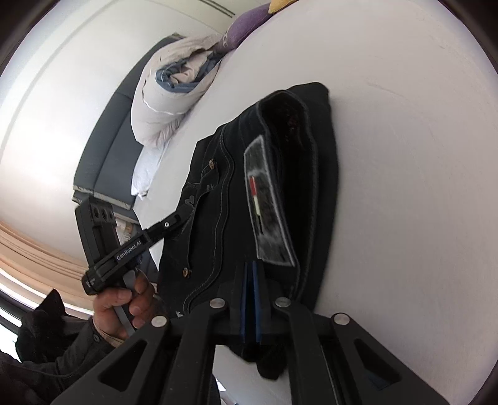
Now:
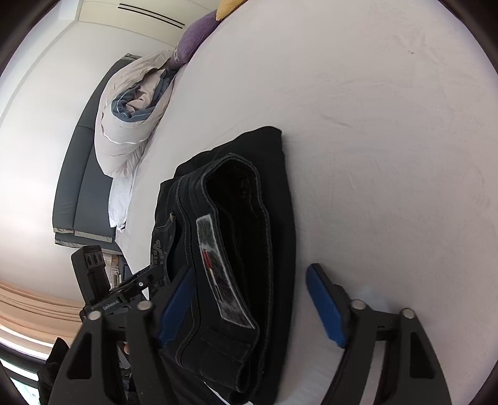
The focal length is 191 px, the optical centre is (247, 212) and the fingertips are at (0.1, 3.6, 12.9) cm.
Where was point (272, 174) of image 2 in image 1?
[318, 118]
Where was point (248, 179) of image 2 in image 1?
[297, 115]
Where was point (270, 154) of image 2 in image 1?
[318, 102]
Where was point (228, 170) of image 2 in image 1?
[279, 108]
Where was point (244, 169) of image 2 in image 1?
[294, 106]
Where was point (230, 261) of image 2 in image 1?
[278, 186]
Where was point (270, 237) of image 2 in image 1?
[317, 165]
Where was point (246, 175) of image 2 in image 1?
[295, 111]
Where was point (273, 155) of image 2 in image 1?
[321, 103]
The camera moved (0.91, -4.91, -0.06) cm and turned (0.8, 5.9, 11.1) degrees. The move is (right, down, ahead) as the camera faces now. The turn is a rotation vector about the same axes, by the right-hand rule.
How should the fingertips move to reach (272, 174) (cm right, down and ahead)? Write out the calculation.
In image 1: (318, 118)
Lens distortion: too large to triangulate
Depth by eye ≈ 13.1 cm
Right of the camera = (x - centre x) · depth / focal length = (272 - 247) · 13.1 / 191 = 1.7 cm
Down from the camera = (y - centre y) · depth / focal length = (174 - 212) · 13.1 / 191 = -2.6 cm
Offset = (right, down, depth) - fingertips = (1.7, -2.6, 13.1) - (0.1, 3.6, 12.9) = (1.6, -6.2, 0.2) cm
Between the fingers? no
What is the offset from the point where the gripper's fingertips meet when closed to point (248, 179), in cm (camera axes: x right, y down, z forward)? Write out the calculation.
In image 1: (297, 115)
Lens distortion: too large to triangulate
Depth by eye ≈ 13.0 cm
Right of the camera = (x - centre x) · depth / focal length = (248 - 247) · 13.0 / 191 = 0.1 cm
Down from the camera = (y - centre y) · depth / focal length = (179 - 212) · 13.0 / 191 = -2.2 cm
Offset = (right, down, depth) - fingertips = (0.1, -2.2, 13.0) - (0.1, 3.6, 12.9) = (0.0, -5.8, 0.1) cm
Between the fingers? no
